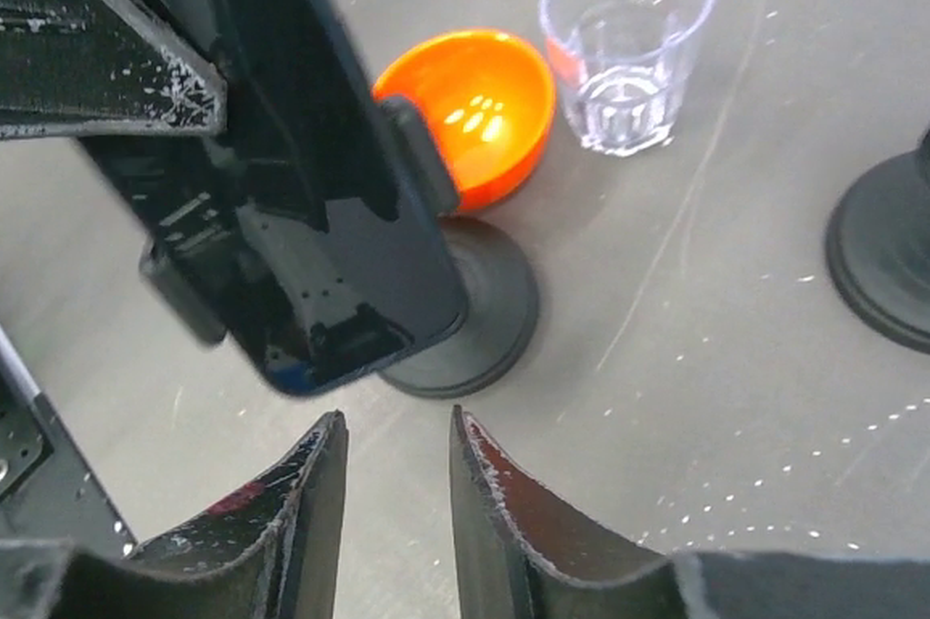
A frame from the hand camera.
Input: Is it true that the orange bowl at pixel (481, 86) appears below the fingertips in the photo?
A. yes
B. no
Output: B
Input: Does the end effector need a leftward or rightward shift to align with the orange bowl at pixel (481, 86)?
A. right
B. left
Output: A
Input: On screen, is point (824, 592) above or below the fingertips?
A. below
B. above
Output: A
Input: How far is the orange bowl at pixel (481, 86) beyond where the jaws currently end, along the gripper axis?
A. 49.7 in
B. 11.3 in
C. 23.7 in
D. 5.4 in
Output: B
